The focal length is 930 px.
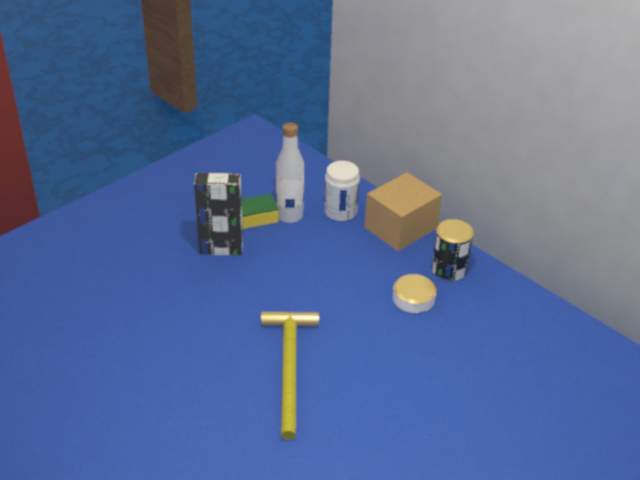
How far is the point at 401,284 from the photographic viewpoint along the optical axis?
1860 mm

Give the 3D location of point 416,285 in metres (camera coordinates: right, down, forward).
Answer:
(0.193, 0.091, 1.859)

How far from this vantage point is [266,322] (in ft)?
5.888

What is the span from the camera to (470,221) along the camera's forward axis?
241.2 cm

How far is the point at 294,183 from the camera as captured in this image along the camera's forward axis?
1992mm

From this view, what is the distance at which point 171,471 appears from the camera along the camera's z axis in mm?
1545

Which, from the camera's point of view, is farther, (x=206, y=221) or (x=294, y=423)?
(x=206, y=221)

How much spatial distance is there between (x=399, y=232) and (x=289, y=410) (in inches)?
20.18

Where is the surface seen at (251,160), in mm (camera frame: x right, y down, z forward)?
(-165, -191, 2237)

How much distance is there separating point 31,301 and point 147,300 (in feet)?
0.749

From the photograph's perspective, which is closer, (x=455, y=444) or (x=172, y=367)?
(x=455, y=444)

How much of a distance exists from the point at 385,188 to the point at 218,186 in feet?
1.232

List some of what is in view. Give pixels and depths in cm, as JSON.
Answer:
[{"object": "jar", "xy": [341, 191], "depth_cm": 200.6}, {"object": "box", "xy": [402, 211], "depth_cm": 194.5}]

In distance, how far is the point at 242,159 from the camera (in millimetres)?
2239

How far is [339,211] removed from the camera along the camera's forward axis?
2.042 metres

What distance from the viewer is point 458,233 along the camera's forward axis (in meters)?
1.870

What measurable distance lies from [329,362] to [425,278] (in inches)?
11.06

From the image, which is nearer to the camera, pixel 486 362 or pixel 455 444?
pixel 455 444
